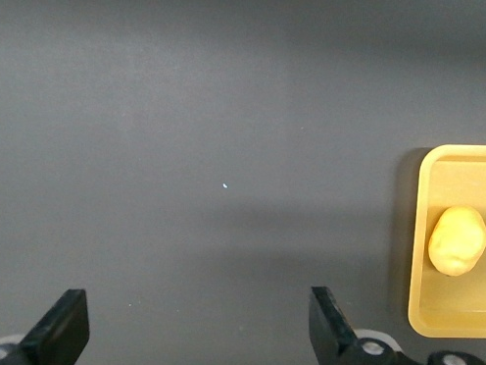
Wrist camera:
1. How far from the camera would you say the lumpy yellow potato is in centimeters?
Relative to the camera, the lumpy yellow potato sits at a depth of 48.1 centimeters.
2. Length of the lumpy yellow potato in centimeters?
The real-world length of the lumpy yellow potato comes to approximately 9.3 centimeters.
